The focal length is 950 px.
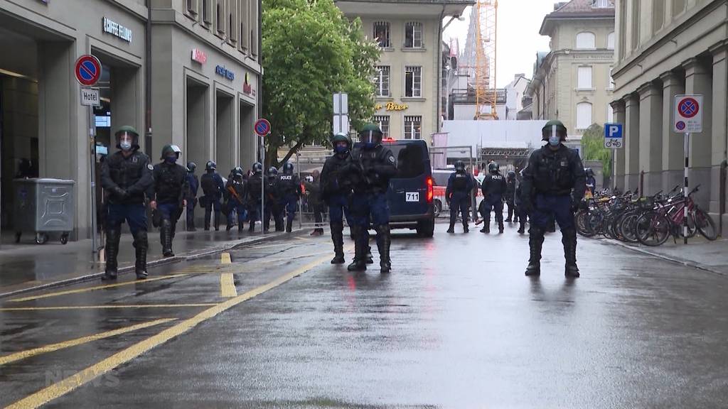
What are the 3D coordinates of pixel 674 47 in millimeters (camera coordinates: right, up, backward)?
(9419, 4758, -28844)

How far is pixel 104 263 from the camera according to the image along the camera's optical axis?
45.8 feet

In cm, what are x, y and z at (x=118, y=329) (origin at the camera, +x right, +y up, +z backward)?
(-191, -98, -740)

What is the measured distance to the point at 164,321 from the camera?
7.77m

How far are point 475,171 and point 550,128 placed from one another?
125ft

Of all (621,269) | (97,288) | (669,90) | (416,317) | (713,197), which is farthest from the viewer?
(669,90)

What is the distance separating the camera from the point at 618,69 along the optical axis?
39781 mm

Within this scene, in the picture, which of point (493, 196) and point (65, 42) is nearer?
point (65, 42)

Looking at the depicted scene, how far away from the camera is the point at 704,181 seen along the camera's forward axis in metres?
25.6

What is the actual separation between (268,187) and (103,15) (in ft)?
20.3

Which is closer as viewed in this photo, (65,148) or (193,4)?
(65,148)

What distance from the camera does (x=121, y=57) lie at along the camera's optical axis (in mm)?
22578

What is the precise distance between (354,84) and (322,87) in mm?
3890

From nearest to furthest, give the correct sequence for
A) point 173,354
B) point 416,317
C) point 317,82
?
point 173,354, point 416,317, point 317,82

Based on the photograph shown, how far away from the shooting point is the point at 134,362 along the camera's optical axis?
19.6ft

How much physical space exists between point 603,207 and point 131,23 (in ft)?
41.3

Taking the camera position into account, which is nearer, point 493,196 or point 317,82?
point 493,196

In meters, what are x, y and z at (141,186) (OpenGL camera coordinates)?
(-2.73, 0.22, -11.66)

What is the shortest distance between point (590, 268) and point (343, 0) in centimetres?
4999

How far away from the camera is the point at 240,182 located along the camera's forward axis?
85.0 feet

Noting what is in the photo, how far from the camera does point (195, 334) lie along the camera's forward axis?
706cm

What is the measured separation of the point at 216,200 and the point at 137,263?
45.6 feet

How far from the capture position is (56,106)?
1988 centimetres
